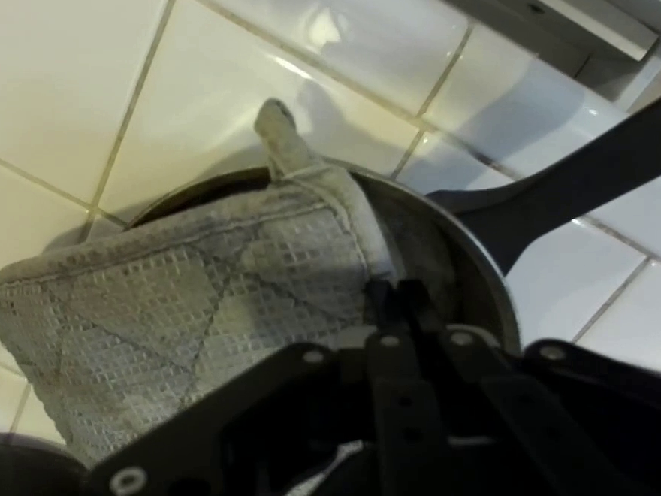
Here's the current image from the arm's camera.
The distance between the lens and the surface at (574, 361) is 12.0 cm.
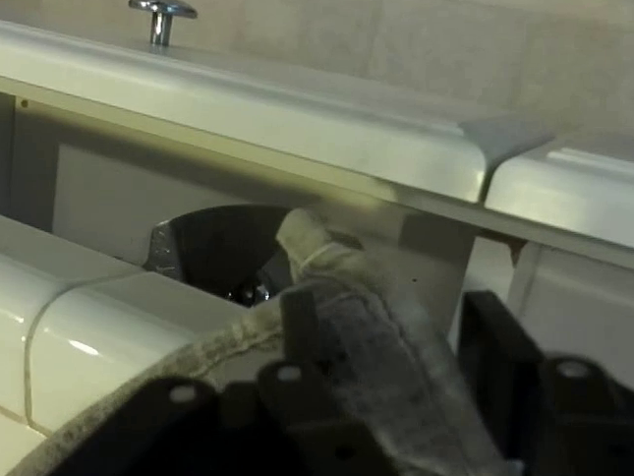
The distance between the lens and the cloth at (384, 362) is 15.7 cm.
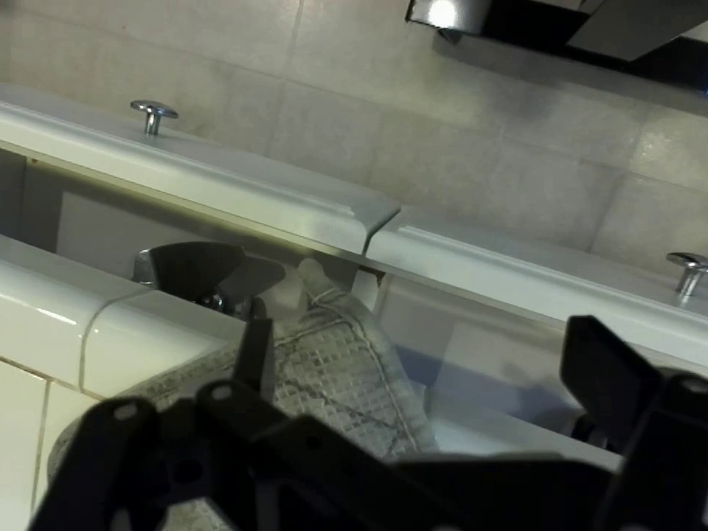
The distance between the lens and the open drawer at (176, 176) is 29.4 cm.
